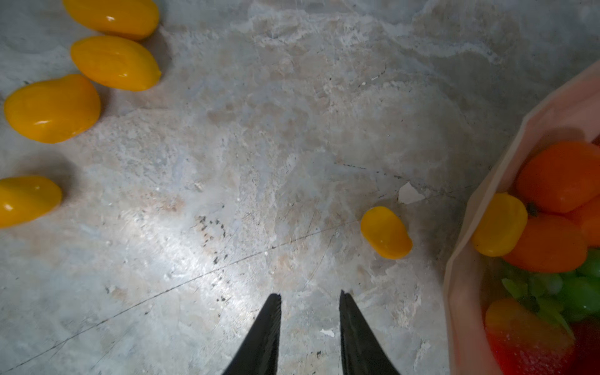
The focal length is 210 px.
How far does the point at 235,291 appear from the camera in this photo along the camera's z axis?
14.3 cm

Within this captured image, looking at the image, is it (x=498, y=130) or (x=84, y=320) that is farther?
(x=498, y=130)

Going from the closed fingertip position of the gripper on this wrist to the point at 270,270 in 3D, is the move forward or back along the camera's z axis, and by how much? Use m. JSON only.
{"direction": "forward", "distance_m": 0.051}

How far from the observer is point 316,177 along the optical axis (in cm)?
14.3

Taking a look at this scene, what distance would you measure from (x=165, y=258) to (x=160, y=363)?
0.225ft

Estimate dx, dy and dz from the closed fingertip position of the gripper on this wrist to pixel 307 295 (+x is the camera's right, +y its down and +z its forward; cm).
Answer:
(0.0, 2.3, 5.6)

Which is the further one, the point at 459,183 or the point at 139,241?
the point at 459,183

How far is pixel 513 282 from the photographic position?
0.430 ft

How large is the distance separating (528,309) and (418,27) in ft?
0.584

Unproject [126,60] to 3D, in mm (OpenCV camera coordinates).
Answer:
(-90, -57, 104)

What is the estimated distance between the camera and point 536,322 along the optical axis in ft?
0.399

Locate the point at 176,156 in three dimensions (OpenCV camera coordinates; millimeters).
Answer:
(-81, -16, 130)

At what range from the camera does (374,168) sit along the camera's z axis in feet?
0.485

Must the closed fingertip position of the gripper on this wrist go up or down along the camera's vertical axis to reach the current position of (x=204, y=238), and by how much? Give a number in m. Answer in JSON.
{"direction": "up", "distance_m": 0.018}

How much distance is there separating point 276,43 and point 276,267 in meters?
0.137

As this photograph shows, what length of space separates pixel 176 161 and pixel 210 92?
45mm

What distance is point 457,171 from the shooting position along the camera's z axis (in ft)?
0.514

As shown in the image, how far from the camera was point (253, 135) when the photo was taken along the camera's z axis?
0.442 ft

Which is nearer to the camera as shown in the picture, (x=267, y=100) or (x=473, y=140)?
(x=267, y=100)

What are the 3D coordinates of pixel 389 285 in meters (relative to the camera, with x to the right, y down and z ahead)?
(0.061, 0.071, 0.159)

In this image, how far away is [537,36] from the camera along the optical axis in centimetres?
15.4

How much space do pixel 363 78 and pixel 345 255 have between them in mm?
115

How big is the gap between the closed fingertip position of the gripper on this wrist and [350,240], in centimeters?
6.6

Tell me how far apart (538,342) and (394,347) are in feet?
0.280

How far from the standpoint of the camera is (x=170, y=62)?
0.408ft
